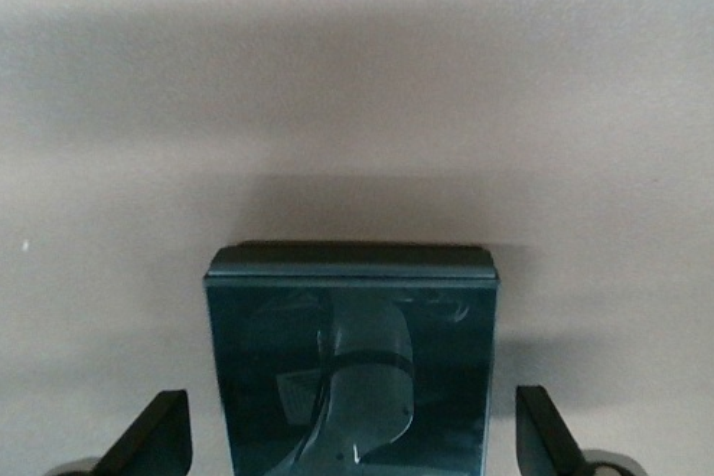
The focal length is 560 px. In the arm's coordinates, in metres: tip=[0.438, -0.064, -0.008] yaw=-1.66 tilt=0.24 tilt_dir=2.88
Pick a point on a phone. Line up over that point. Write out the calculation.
Phone: pixel (351, 378)
Where the gripper would land: (353, 398)
Offset right in the image ~ 0.002 m
Offset up in the image ~ 0.021 m
Image right, in the arm's axes = (cos(yaw), sin(yaw)) = (cos(-1.66), sin(-1.66)) = (-0.089, -0.996)
Image up, in the arm's axes = (-sin(yaw), cos(yaw)) = (0.996, -0.089)
Move = offset right * image right + offset up * image up = 0.002 * (-0.089, -0.996) + 0.021 * (0.996, -0.089) = (0.021, -0.004) m
Goal = tip + move = (0.438, -0.064) + (0.021, -0.004) = (0.459, -0.068) m
Length of the move = sqrt(0.021**2 + (-0.004)**2) = 0.021 m
Already lined up (within 0.02 m)? 0.021 >= 0.02, so no
